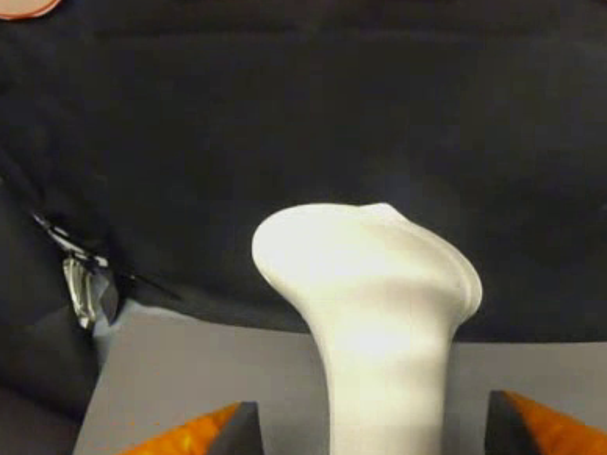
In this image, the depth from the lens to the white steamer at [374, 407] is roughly 6.7 inches.
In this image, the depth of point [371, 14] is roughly 23.4 inches.
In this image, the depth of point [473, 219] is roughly 32.0 inches.
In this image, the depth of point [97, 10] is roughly 24.4 inches.
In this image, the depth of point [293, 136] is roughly 29.6 inches.
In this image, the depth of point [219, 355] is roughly 10.1 inches.
